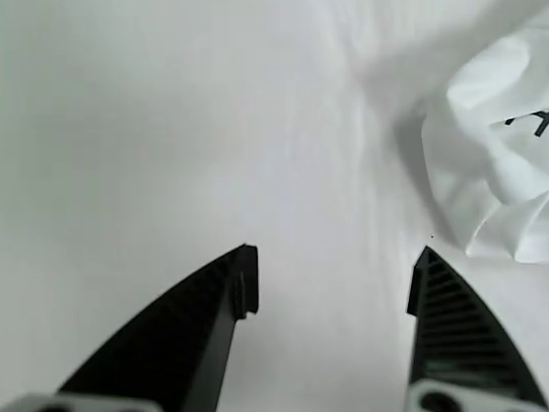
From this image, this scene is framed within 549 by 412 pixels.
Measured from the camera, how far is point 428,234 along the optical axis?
0.234 meters

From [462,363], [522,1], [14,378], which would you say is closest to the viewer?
[462,363]

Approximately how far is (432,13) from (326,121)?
6.8 centimetres

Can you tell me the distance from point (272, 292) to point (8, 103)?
180 mm

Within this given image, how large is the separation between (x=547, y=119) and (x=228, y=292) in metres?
0.180

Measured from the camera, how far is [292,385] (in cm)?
26.6

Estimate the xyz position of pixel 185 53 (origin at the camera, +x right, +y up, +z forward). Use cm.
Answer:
(-4.5, 7.7, 23.1)

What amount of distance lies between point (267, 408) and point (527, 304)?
0.151m

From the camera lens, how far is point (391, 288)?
0.798 ft

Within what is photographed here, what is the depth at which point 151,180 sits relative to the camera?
251 mm

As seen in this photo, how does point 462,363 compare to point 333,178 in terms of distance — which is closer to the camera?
point 462,363

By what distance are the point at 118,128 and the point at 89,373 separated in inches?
7.23

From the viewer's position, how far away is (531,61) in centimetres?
21.0

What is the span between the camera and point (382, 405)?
0.258 m

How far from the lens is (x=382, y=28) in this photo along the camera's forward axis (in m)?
0.215

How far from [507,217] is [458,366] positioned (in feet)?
0.533

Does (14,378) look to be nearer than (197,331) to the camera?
No

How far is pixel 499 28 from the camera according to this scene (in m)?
0.209

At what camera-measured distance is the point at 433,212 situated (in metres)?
0.231

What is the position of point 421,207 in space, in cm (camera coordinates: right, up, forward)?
(7.3, -0.1, 23.1)

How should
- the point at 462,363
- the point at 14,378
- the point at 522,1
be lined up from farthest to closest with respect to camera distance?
1. the point at 14,378
2. the point at 522,1
3. the point at 462,363

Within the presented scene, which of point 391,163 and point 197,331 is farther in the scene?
point 391,163

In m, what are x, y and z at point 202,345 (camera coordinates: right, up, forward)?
(-0.014, -0.028, 0.093)
